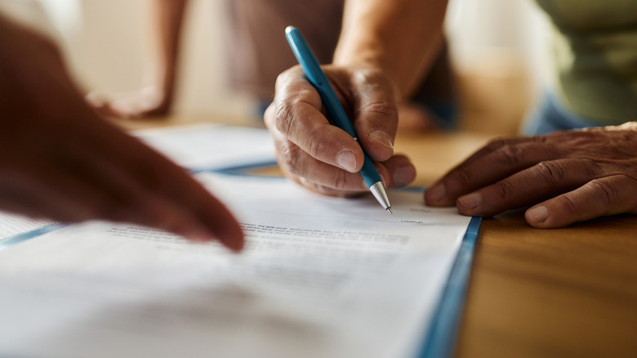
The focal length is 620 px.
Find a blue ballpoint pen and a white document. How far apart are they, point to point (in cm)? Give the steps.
Blue ballpoint pen: pixel (334, 108), depth ≈ 33.3 cm
White document: pixel (211, 145), depth ≈ 54.5 cm
Difference across the image ≈ 10.3 cm
Depth difference = 54.5 - 33.3 = 21.2 cm
Total distance = √(difference across the image² + depth difference²) = √(10.3² + 21.2²) = 23.6 cm
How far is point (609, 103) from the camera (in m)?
0.528
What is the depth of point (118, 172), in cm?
21.4
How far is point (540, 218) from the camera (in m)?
0.298
